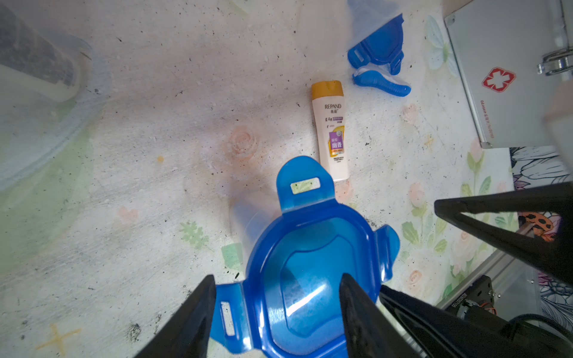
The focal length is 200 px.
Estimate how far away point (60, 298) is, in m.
0.184
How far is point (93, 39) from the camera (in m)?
0.186
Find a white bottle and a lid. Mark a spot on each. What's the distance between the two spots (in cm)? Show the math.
White bottle: pixel (329, 108), depth ≈ 25.1 cm
Lid: pixel (379, 50), depth ≈ 29.4 cm
Difference in the image plane ≈ 12.5 cm
Depth difference = 29.4 − 25.1 = 4.3 cm
Total distance = √(difference in the image plane² + depth difference²) = √(12.5² + 4.3²) = 13.2 cm
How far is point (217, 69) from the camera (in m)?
0.225
